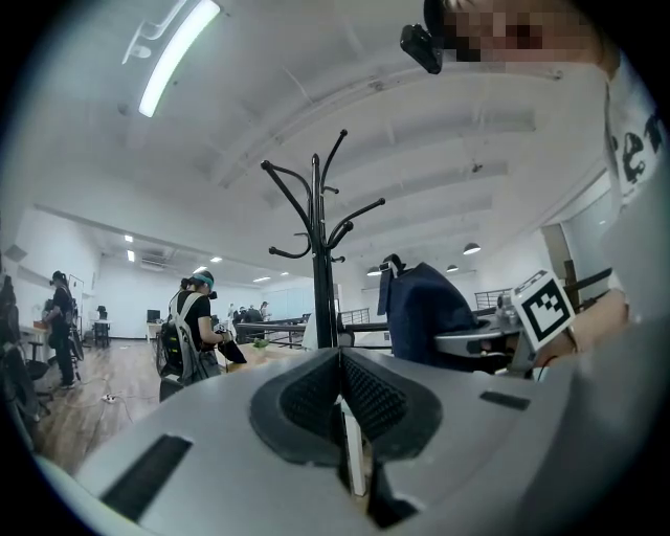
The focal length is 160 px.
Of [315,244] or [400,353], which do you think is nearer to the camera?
[400,353]

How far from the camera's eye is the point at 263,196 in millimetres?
2939

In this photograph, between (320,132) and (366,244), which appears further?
(366,244)

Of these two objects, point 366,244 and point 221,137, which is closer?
point 221,137

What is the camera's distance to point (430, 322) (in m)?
0.198

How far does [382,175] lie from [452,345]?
3.366 metres

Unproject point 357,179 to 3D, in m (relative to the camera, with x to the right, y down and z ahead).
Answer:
(0.435, -1.768, 2.909)

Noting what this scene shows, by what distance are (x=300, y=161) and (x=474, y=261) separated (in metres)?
7.516

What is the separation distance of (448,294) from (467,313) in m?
0.044

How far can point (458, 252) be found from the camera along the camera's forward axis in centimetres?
576.3

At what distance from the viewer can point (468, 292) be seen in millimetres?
5643

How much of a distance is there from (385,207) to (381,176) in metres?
1.052

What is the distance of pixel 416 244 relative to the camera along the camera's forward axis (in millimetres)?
5045

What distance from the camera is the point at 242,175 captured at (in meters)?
2.243

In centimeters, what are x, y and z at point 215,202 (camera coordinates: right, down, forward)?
(-213.4, -115.5, 228.4)

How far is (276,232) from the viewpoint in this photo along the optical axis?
11.495 ft

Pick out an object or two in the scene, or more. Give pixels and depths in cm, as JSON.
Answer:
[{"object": "hooks", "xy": [317, 199], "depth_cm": 45.0}]

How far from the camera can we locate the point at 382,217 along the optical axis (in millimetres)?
4153
